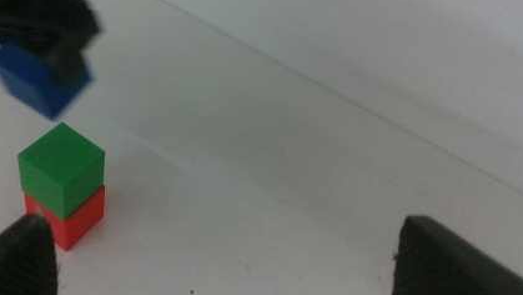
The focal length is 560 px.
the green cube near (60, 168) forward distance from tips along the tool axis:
31.1 cm.
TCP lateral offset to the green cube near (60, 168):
Left 11.8 cm.
